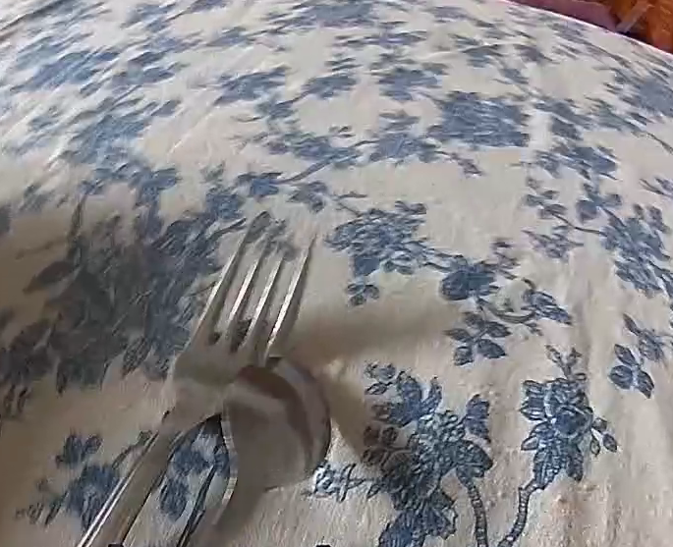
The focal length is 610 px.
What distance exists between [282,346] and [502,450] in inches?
2.64

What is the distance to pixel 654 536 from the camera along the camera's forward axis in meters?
0.135

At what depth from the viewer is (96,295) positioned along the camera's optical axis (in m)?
0.180

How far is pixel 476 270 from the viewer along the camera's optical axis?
204 mm

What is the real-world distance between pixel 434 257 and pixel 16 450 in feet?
0.474

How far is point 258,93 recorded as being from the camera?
0.294 m

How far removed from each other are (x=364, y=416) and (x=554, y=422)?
0.179ft

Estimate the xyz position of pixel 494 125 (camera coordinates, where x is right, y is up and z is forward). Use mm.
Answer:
(80, 76, 291)

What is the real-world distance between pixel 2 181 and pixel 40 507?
6.32 inches

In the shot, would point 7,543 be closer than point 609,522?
Yes

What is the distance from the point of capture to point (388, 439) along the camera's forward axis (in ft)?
0.492

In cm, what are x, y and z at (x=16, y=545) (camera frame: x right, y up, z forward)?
(-7.4, -6.1, 11.6)

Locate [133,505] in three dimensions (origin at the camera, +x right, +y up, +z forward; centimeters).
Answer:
(-4.7, -5.4, 12.8)

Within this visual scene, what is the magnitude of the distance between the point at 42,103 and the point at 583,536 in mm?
308

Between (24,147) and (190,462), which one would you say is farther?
(24,147)

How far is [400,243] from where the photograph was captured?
21.0 cm

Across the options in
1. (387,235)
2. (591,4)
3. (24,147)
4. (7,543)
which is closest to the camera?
(7,543)

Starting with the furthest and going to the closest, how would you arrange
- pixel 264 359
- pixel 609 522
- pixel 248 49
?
pixel 248 49 > pixel 264 359 > pixel 609 522

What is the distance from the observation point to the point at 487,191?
24.3 centimetres

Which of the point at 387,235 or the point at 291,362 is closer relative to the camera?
the point at 291,362

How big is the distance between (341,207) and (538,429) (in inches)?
4.18

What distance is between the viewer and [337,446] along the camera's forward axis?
14.7 cm

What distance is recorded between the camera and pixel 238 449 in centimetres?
14.3
